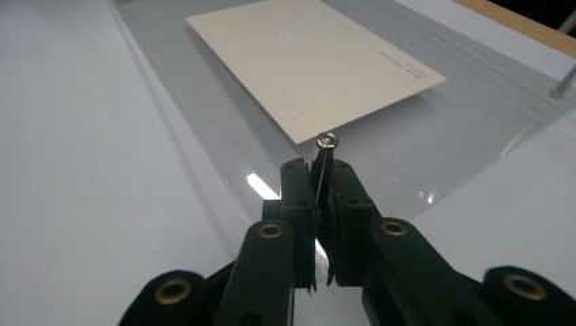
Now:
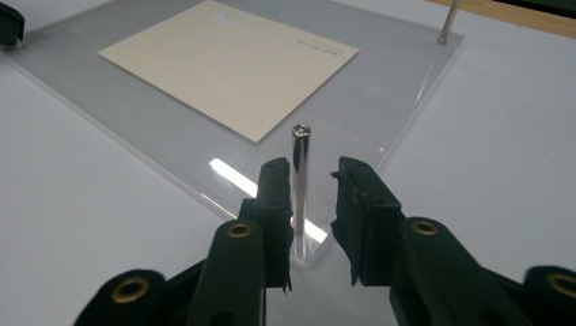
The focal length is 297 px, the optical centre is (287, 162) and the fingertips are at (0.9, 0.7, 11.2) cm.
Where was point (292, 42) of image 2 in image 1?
[375, 53]
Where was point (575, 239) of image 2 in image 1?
out of view
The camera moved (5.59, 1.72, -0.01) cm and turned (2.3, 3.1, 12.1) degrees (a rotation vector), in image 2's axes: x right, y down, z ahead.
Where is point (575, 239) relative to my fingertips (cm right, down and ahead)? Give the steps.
Match in image 1: out of view, so can't triangulate
Depth by eye ~ 14.1 cm
Right of the camera = (x - centre x) * depth / focal length = (575 - 287) * 14.1 / 297 = 13.7 cm
Down from the camera = (y - centre y) * depth / focal length = (239 - 162) * 14.1 / 297 = 3.7 cm
From the fingertips = (right, down, depth) - fingertips = (13.7, 3.7, 14.1) - (0.9, 0.7, 11.2) = (12.8, 3.0, 2.9) cm
Would closing now pinch that exact spot? no
